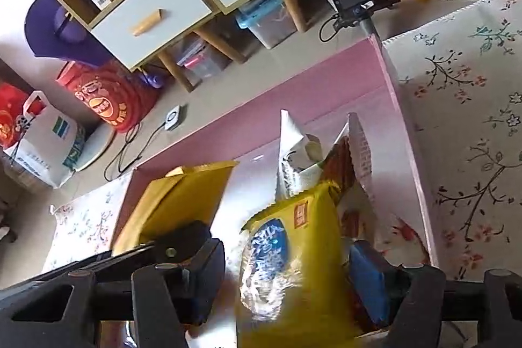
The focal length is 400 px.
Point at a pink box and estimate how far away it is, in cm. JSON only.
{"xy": [358, 80], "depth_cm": 28.3}
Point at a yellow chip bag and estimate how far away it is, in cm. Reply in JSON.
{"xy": [295, 293], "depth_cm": 12.0}
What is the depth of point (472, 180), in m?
0.206
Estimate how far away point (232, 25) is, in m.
1.164
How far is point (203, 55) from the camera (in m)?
1.201
